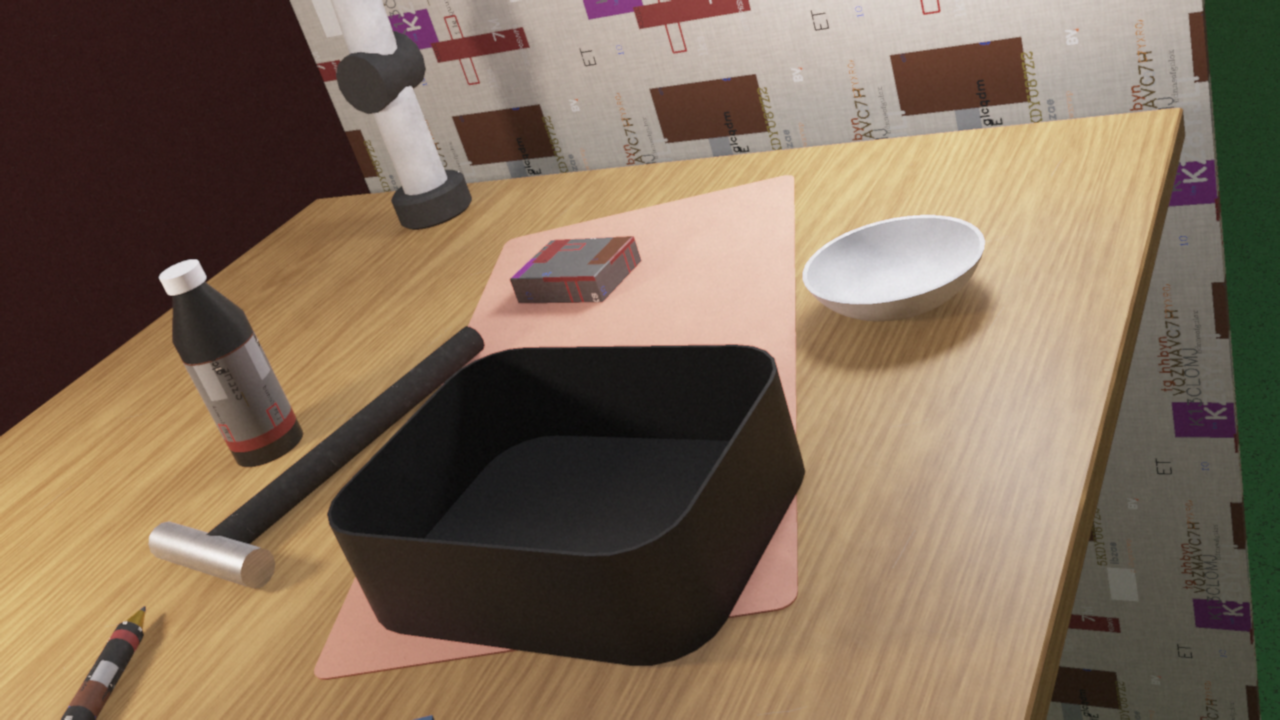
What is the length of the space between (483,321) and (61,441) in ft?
1.323

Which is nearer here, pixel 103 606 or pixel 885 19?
pixel 103 606

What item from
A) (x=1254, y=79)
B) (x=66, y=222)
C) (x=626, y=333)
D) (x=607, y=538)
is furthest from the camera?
(x=1254, y=79)

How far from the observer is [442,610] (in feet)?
2.359

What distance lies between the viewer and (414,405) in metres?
0.991

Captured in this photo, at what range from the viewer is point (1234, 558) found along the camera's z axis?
142.1cm

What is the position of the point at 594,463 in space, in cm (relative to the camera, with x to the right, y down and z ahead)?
(-3.0, 6.9, 84.7)

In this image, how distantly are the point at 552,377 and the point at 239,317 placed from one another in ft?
0.870

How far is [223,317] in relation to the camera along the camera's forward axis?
0.949 meters

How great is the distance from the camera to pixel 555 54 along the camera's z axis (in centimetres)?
143.0

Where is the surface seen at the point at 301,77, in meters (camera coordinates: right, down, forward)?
(-0.915, -0.764, 3.441)

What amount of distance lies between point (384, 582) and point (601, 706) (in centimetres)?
15.6

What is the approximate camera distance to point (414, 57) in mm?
1310

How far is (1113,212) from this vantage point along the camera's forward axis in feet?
3.115

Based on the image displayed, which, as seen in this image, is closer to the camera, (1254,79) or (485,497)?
(485,497)

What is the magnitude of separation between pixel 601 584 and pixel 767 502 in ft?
0.413

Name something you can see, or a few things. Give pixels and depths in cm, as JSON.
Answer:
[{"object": "hammer", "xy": [306, 475], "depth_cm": 91.4}, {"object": "bottle", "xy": [229, 369], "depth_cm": 95.6}]

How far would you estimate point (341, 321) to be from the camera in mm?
1202
